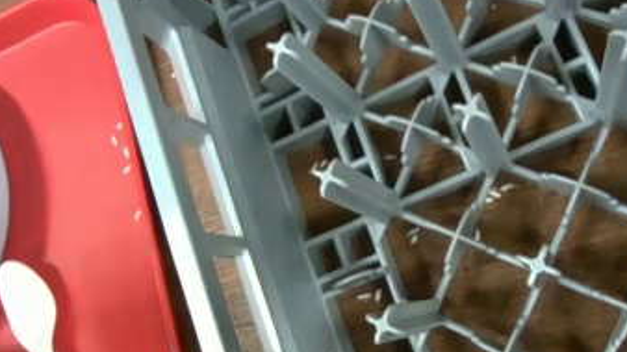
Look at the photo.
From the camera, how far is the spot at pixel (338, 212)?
around 29.7 centimeters

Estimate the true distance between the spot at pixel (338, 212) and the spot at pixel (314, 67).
around 8.7 centimeters

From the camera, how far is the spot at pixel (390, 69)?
around 29.3 centimeters

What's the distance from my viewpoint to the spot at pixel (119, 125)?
around 36.0 centimeters

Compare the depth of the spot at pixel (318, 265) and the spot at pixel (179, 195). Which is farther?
the spot at pixel (318, 265)

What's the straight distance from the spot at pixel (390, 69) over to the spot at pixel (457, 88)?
around 3.5 centimeters

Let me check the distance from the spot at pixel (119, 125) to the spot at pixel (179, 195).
around 15.8 centimeters

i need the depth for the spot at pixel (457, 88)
around 27.7 centimeters

